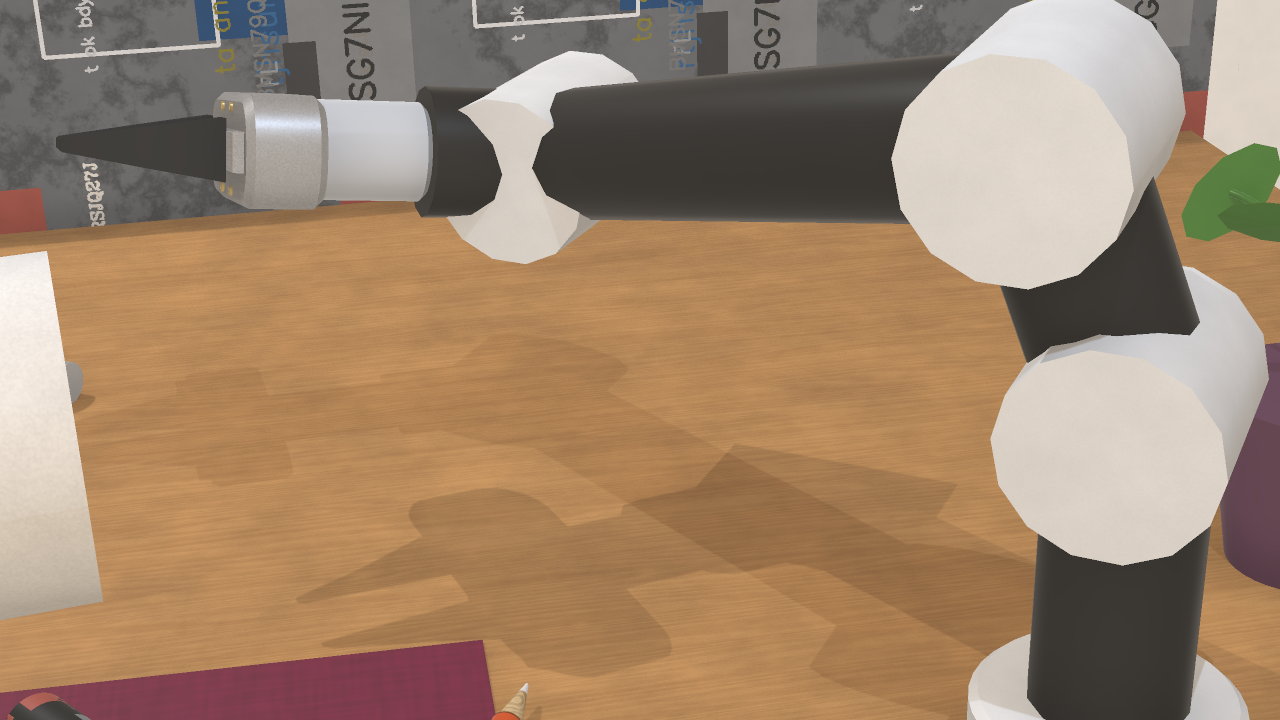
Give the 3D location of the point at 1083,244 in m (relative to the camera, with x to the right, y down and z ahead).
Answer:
(0.164, -0.043, 0.720)

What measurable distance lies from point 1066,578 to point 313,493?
476 millimetres

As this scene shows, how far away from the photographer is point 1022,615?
0.974m

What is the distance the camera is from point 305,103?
3.147 feet

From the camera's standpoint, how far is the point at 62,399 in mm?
373

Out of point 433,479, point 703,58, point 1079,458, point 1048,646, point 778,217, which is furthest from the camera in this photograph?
point 703,58

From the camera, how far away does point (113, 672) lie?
94.6 centimetres

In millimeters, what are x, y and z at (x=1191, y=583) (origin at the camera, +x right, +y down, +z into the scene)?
(225, 91, 794)

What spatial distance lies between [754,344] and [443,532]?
0.997ft

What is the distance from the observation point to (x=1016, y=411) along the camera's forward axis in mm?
759

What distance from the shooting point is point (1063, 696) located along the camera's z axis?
32.30 inches

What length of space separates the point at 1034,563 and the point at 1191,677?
7.81 inches

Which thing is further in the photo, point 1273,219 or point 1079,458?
point 1273,219

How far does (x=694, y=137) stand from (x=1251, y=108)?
285.3 cm

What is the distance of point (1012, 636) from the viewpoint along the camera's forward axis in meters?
0.956

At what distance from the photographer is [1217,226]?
0.999 m

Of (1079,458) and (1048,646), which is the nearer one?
(1079,458)

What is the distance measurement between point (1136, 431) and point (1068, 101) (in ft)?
0.430

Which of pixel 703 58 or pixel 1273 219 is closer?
pixel 1273 219

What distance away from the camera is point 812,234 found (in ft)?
4.805

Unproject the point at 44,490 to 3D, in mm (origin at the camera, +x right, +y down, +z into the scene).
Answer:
(-114, 25, 373)

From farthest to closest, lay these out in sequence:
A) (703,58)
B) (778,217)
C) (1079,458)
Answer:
(703,58) → (778,217) → (1079,458)

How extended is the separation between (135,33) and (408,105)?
1.694 ft
